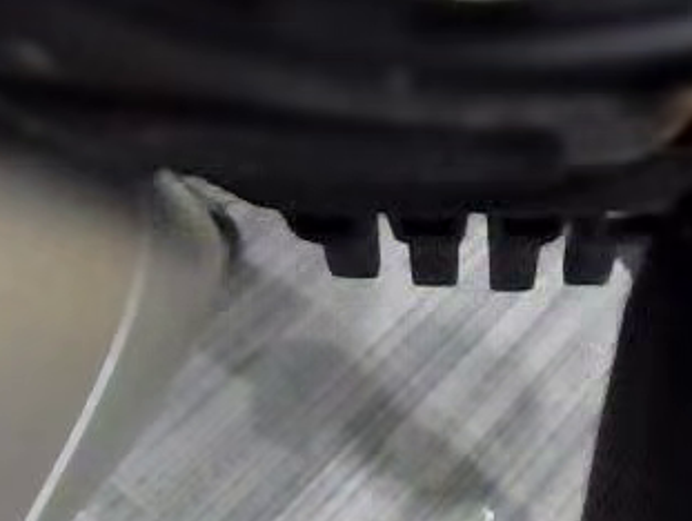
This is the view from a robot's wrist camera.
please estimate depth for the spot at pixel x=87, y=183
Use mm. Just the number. 98
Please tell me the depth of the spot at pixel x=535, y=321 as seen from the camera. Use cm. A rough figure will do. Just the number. 71
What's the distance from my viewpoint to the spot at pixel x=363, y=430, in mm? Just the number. 672
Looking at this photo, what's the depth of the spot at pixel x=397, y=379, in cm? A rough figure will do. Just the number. 68
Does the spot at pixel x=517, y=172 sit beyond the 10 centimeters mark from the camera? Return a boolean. False
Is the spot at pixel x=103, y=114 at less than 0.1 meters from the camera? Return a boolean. True
